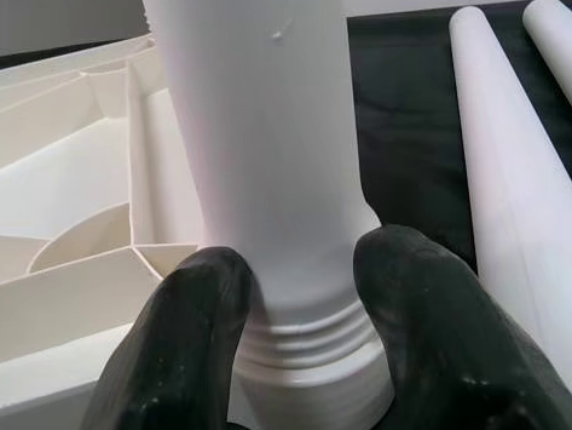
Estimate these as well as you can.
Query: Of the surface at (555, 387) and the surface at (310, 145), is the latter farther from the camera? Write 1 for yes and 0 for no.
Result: 1
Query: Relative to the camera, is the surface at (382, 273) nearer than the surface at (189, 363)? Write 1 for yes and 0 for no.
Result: 0
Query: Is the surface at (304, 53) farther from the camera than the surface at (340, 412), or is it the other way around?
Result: The surface at (340, 412)
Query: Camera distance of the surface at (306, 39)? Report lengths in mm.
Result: 79 millimeters
